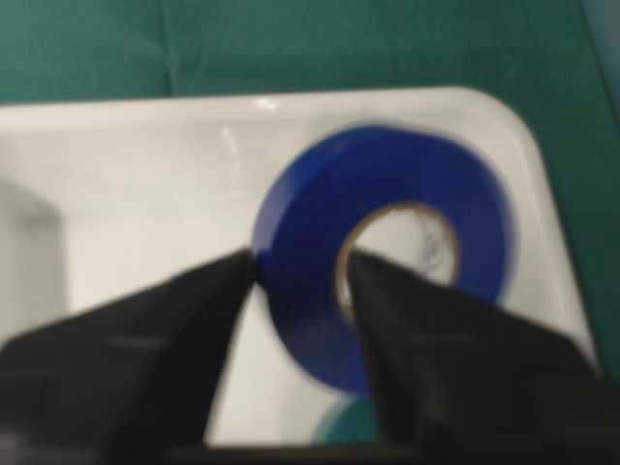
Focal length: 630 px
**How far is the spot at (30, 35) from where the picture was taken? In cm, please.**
26.2 cm

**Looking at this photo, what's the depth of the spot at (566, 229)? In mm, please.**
289 mm

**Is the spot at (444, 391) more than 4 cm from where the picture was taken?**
Yes

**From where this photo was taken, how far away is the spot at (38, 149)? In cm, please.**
21.5 cm

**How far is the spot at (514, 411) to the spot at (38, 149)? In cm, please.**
18.7 cm

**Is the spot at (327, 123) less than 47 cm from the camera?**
Yes

